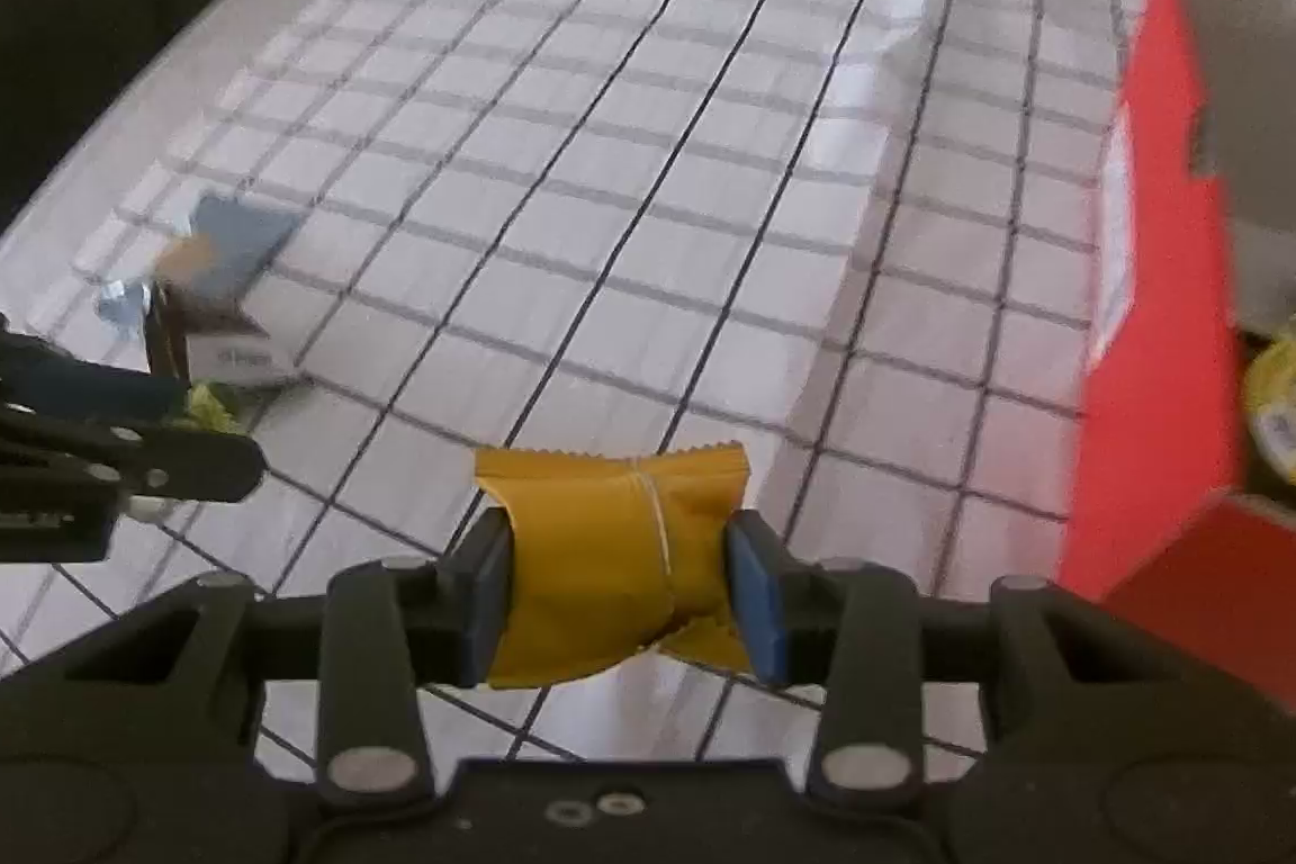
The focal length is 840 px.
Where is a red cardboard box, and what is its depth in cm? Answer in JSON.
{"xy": [1275, 127], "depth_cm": 24.1}
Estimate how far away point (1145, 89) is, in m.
0.231
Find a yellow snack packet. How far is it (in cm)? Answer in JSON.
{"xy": [619, 543], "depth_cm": 13.1}
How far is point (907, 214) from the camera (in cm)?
30.4
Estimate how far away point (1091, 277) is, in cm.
27.6
